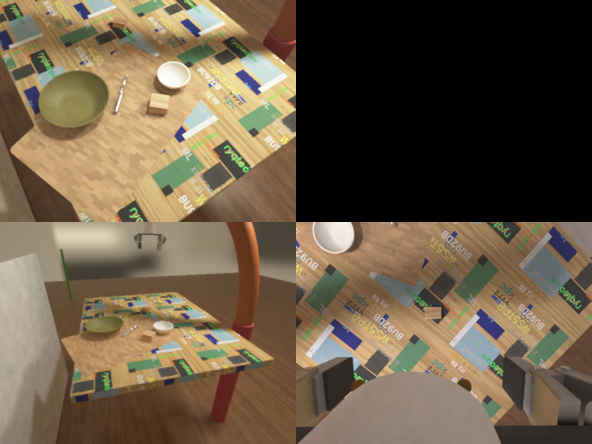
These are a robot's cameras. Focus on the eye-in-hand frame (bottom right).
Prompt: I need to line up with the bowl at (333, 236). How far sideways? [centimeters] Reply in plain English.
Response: For the fingers to line up with the bowl at (333, 236), the hand should shift 23.4 centimetres to the left.

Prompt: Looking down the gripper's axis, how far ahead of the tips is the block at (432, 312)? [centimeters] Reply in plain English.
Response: In the gripper's forward direction, the gap from the tips to the block at (432, 312) measures 29.8 centimetres.

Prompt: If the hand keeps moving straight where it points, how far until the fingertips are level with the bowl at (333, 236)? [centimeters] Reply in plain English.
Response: The along-axis distance from the fingertips to the bowl at (333, 236) works out to 30.7 centimetres.

